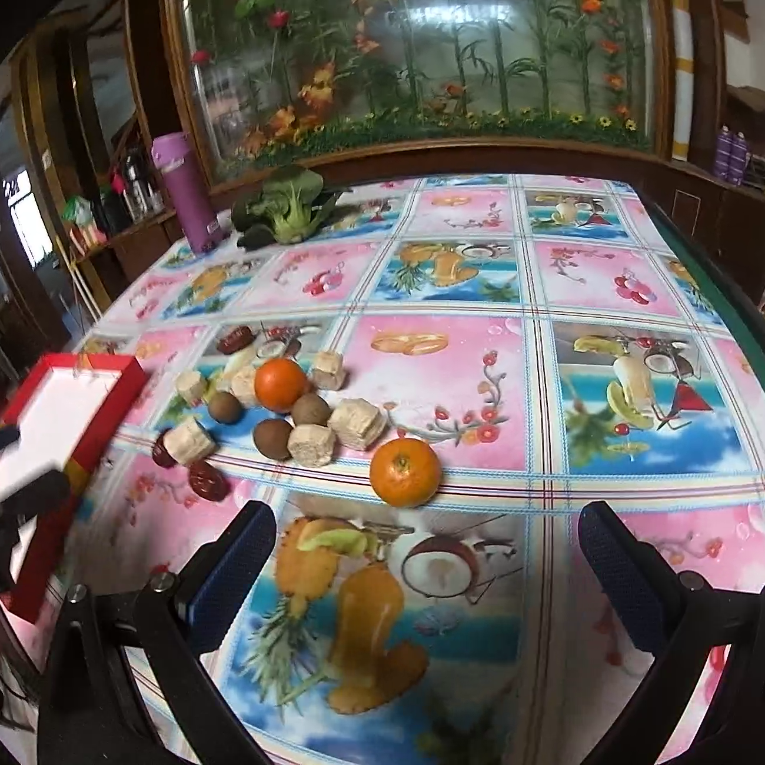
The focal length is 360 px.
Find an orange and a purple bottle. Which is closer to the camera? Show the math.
Orange: pixel (403, 468), depth ≈ 15.2 cm
Purple bottle: pixel (174, 158), depth ≈ 34.0 cm
Depths: 15.2 < 34.0
Closer: orange
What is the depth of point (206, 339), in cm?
28.0
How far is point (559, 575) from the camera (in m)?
0.131
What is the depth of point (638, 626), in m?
0.062
